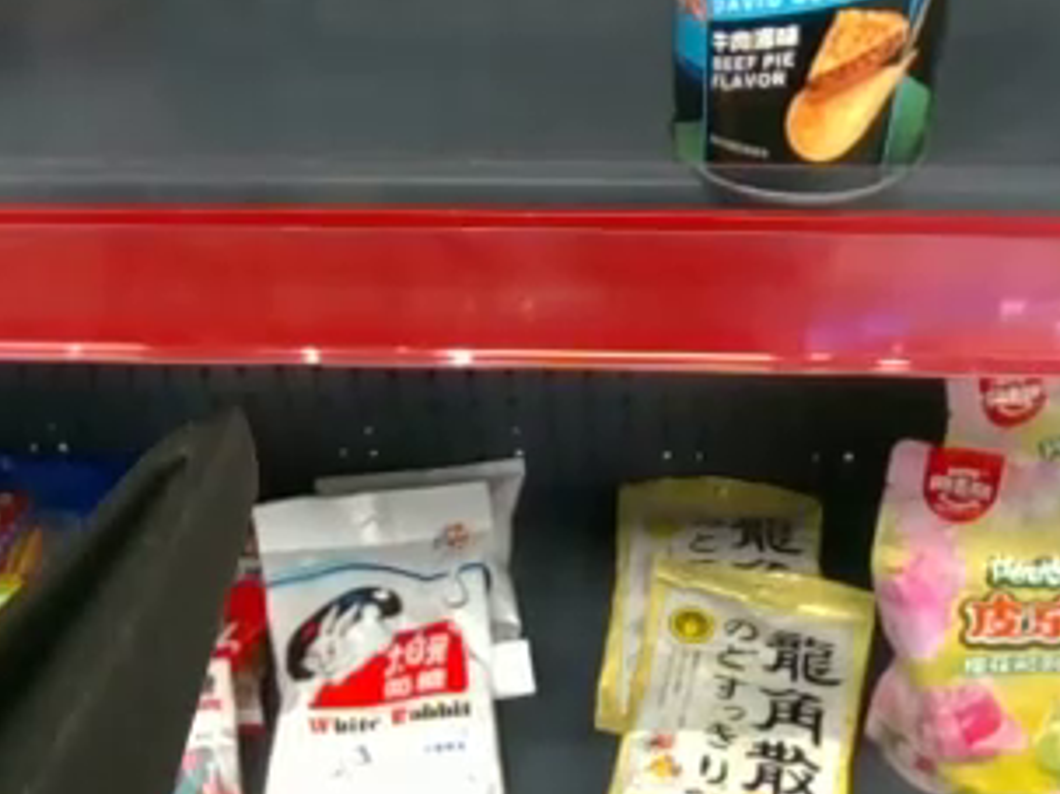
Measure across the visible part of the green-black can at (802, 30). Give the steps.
Actual size ≈ 6.0 cm
Edges: (673, 27), (932, 34)
Apparent size = sqrt((932 - 673)^2 + (34 - 27)^2) = 259 px
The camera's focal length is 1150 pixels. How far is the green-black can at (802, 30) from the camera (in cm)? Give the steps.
Depth = focal length * actual size / apparent size = 1150 * 6.0 / 259 = 26.6 cm
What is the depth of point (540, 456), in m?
0.766
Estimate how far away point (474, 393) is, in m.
0.743
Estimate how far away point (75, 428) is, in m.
0.769
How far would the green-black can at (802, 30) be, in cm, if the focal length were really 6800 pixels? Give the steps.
Depth = focal length * actual size / apparent size = 6800 * 6.0 / 259 = 157.5 cm
